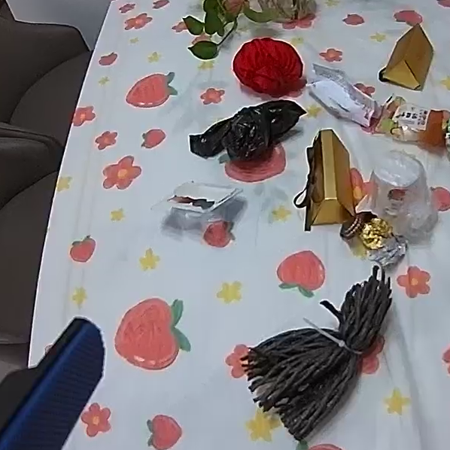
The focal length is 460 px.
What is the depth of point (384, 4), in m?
0.756
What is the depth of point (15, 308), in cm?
77.5
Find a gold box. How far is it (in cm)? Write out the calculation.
Pixel: (329, 183)
Edges: (316, 136), (329, 225)
Apparent size = √((329 − 316)² + (225 − 136)²) = 90 px
True size ≈ 10.2 cm
Depth = focal length × true size / apparent size = 460 × 10.2 / 90 = 52.1 cm
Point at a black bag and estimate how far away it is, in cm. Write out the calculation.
Pixel: (248, 131)
Edges: (208, 158), (302, 107)
Apparent size = √((302 − 208)² + (158 − 107)²) = 107 px
True size ≈ 13.3 cm
Depth = focal length × true size / apparent size = 460 × 13.3 / 107 = 57.2 cm
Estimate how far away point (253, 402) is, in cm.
39.2
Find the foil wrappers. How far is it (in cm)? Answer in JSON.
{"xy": [380, 236], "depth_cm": 45.4}
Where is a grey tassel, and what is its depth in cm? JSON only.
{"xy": [323, 353], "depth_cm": 37.7}
